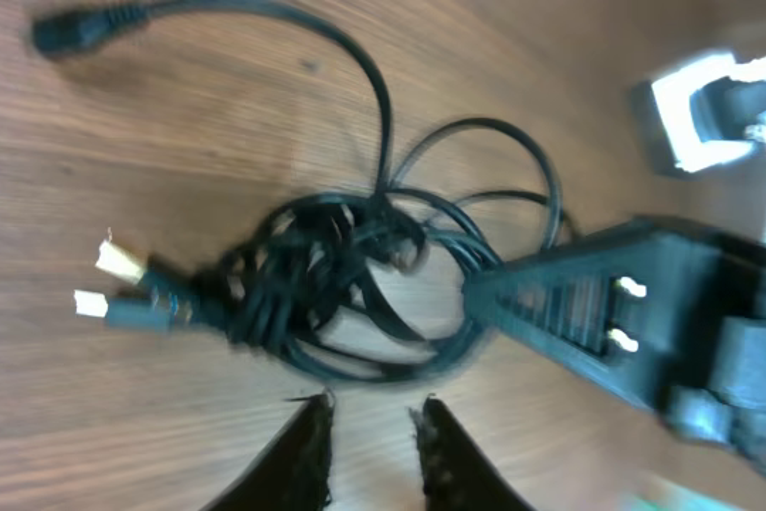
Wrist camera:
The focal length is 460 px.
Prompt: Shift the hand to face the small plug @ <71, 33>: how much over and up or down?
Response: Left: 0.127 meters; up: 0.072 meters

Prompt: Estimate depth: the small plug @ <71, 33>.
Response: 0.186 meters

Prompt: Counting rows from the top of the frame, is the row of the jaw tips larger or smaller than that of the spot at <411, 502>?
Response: Smaller

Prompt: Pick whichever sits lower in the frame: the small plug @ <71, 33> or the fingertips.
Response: The fingertips

